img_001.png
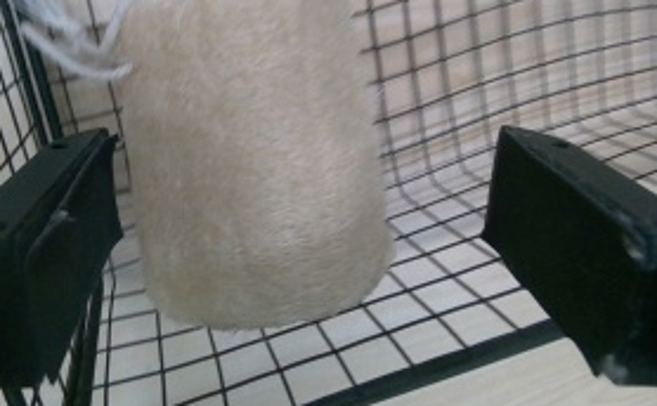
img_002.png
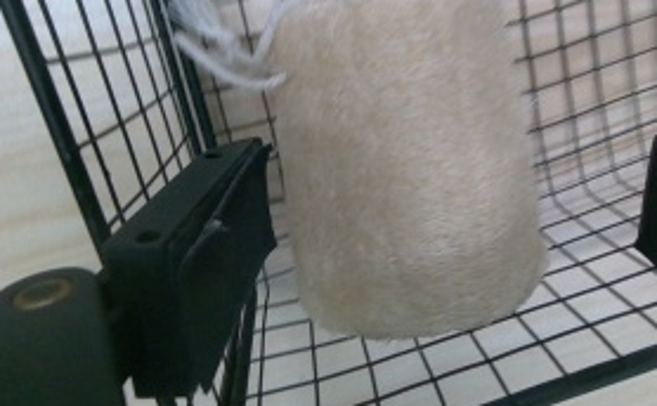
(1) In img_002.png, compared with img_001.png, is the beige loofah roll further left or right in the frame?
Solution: Right.
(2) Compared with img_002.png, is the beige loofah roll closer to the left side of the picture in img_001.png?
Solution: Yes.
